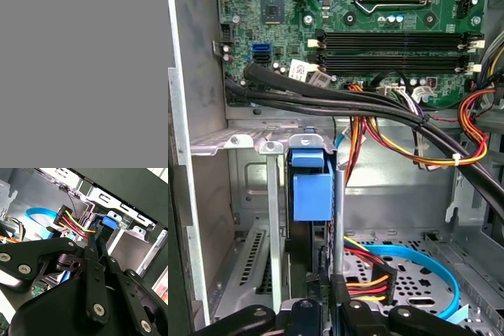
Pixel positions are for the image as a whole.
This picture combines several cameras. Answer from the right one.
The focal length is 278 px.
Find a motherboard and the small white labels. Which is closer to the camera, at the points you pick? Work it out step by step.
Motherboard: at (391, 35), depth ≈ 25.8 cm
Small white labels: at (301, 69), depth ≈ 20.0 cm
Compare the depths: 20.0 < 25.8
Closer: small white labels
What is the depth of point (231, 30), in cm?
25.2
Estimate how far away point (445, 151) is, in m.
0.22
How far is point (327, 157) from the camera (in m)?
0.15
